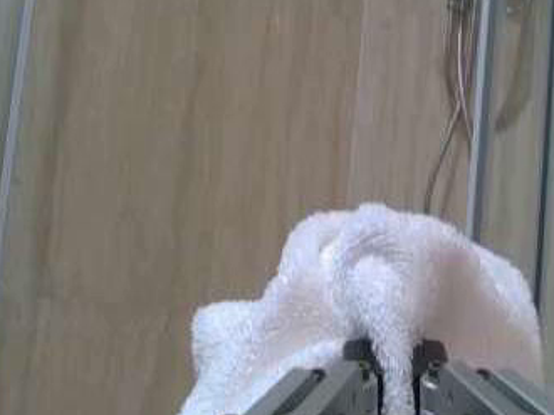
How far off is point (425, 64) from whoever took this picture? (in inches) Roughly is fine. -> That's 47 in.
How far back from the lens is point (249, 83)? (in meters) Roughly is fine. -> 1.29 m, roughly.
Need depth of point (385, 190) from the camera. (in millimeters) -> It's about 1255 mm away.
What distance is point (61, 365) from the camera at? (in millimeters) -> Approximately 1115 mm.
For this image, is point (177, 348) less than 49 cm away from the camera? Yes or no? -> No.
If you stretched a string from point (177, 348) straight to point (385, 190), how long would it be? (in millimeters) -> ~525 mm
